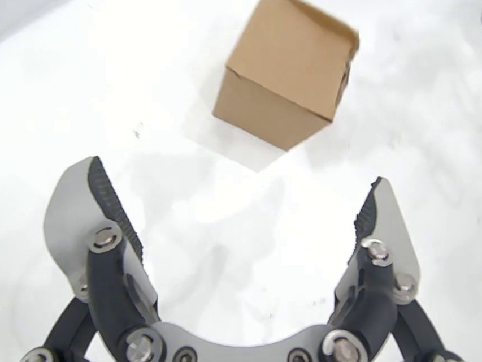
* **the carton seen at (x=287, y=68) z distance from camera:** 18.7 cm.
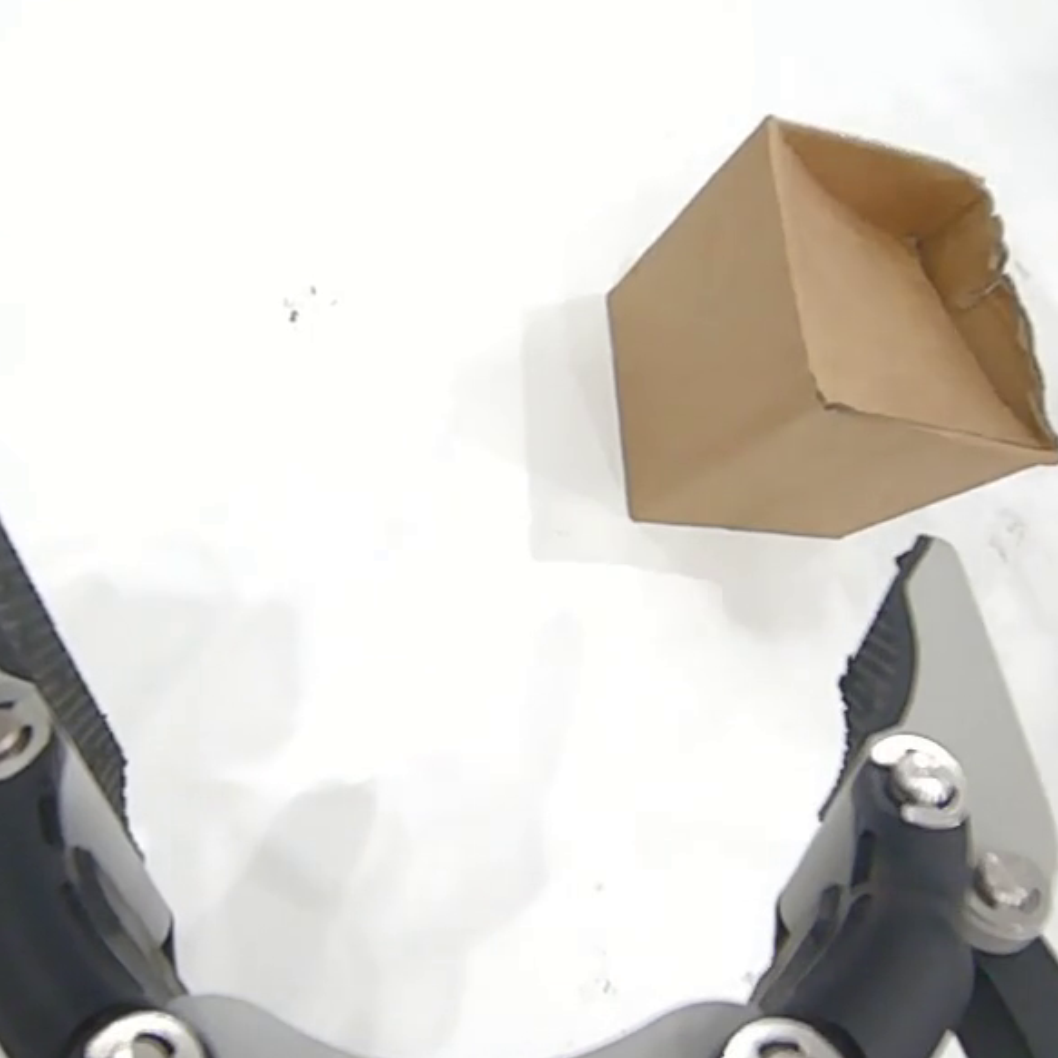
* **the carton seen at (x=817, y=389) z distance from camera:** 19.4 cm.
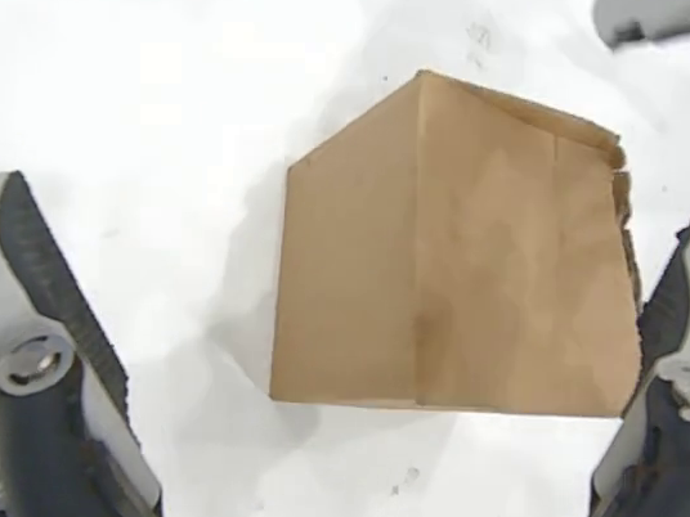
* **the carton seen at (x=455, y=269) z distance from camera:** 14.3 cm.
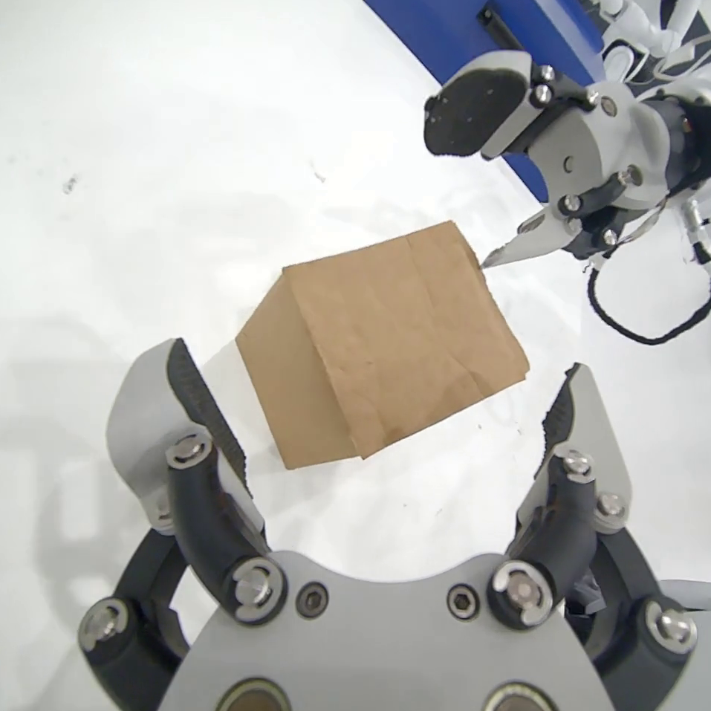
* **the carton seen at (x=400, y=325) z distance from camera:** 14.6 cm.
